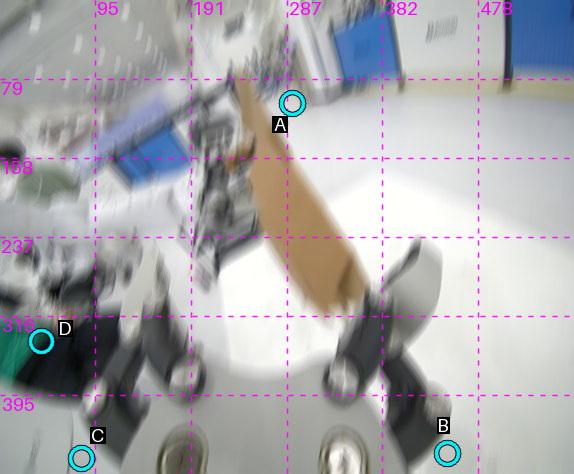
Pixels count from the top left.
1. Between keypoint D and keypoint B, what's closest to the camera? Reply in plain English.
Weighing keypoint D against keypoint B for camera distance, the nearer is keypoint B.
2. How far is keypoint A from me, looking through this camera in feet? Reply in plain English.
Relative to the camera, keypoint A sits at a depth of 16.5 feet.
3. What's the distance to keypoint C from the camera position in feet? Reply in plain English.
Relative to the camera, keypoint C sits at a depth of 0.7 feet.
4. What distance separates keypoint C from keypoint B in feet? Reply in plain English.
Going straight from keypoint C to keypoint B covers 1.4 feet.
